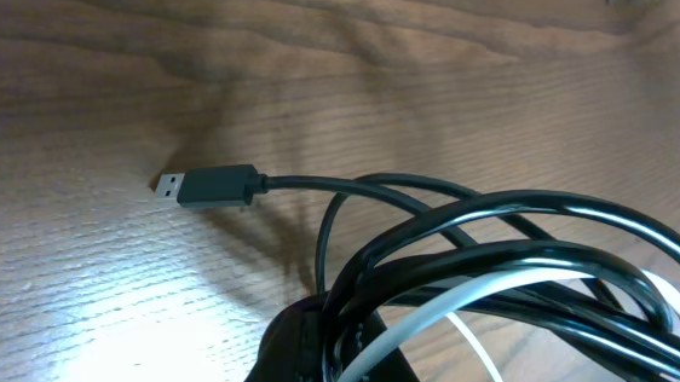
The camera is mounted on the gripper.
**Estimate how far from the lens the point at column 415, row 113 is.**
Approx. 8.4 inches.

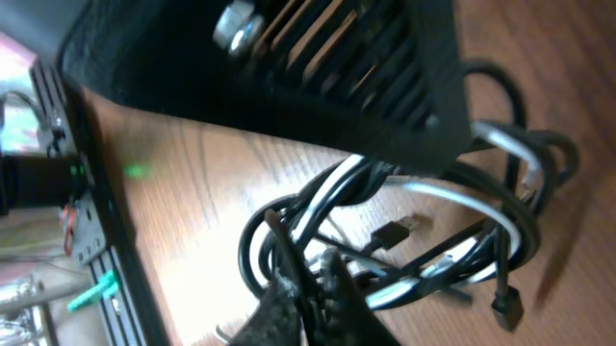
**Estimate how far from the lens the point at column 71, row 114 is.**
Approx. 15.3 inches.

